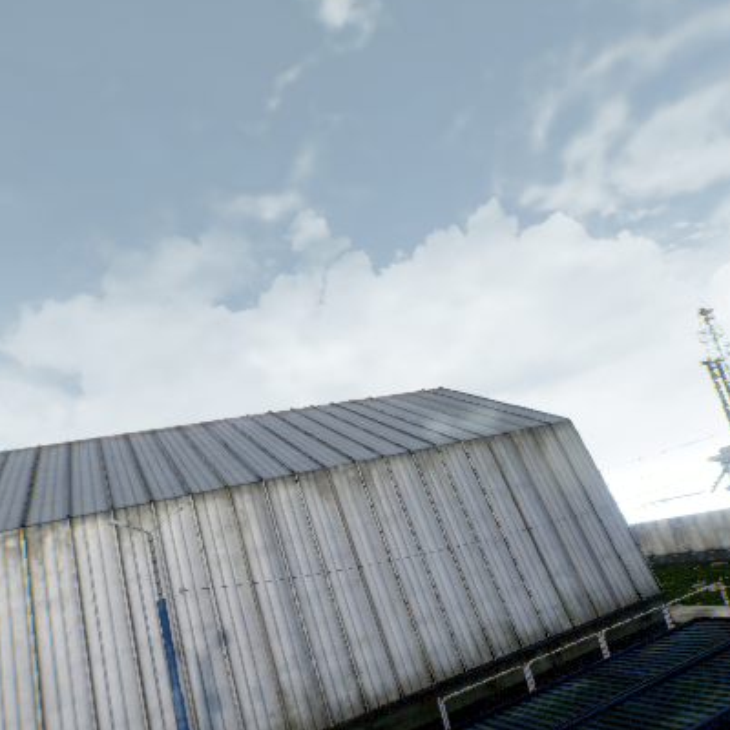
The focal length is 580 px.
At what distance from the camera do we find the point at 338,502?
24540 mm

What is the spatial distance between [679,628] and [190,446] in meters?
23.3

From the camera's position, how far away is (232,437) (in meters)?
31.8

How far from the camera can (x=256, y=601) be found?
69.6ft

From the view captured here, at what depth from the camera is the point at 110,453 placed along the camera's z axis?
2979 cm

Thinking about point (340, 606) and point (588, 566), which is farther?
point (588, 566)

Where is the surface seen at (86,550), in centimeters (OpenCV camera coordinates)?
(-996, 682, 2068)

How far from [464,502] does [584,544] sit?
6411mm

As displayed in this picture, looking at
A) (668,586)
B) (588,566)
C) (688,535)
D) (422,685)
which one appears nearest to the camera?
(422,685)

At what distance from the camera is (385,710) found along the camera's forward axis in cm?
2039

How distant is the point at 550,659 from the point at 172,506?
16857mm

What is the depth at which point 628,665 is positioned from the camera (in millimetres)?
15007

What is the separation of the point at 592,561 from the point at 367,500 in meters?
11.3

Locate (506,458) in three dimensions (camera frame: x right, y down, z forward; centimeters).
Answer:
(714, 494, 2878)

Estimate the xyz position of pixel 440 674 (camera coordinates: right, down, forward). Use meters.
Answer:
(2.99, 12.21, 21.71)

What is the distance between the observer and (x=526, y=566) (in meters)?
25.6

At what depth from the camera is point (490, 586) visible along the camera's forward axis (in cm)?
2447

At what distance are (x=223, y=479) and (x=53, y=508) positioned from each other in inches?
253

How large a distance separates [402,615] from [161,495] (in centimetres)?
1077

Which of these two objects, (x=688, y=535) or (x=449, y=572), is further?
(x=688, y=535)

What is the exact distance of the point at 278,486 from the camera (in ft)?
79.8

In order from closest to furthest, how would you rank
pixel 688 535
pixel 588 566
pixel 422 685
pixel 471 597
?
1. pixel 422 685
2. pixel 471 597
3. pixel 588 566
4. pixel 688 535

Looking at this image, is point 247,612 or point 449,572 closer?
point 247,612
